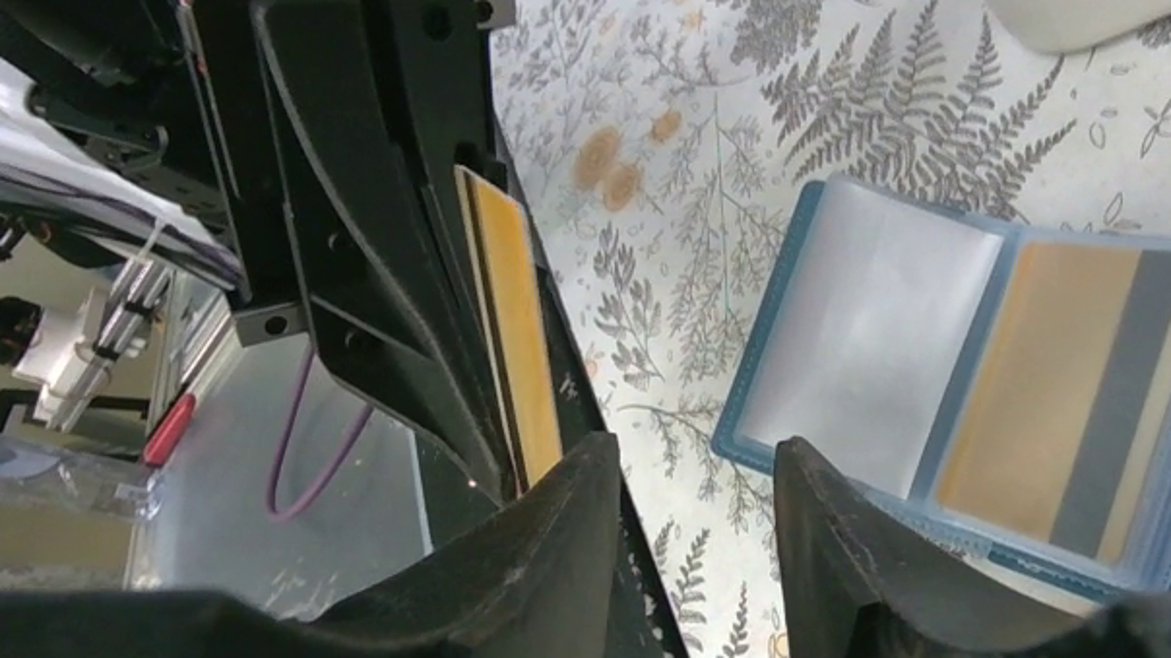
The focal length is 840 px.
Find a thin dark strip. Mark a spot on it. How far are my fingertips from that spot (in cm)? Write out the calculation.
Where the fingertips would meet: at (695, 452), depth ~ 14.9 cm
Thin dark strip: at (1162, 266), depth ~ 22.5 cm
Ahead = object depth - fingertip depth = 22.5 - 14.9 = 7.6 cm
Right of the fingertips ~ 12.5 cm
Down from the fingertips ~ -4.0 cm
Distance = sqrt(ahead**2 + right**2 + down**2) = sqrt(7.6**2 + 12.5**2 + (-4.0)**2) = 15.2 cm
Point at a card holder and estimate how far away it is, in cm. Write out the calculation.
Pixel: (997, 360)
Opposite edges: (1010, 567), (1060, 233)
Size in pixels = sqrt((1060 - 1010)**2 + (567 - 233)**2) = 338 px
Real size ~ 9.9 cm
Distance = focal length * real size / size in pixels = 840 * 9.9 / 338 = 24.6 cm
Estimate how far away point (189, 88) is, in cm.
29.3
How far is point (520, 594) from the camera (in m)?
0.08
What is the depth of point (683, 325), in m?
0.37
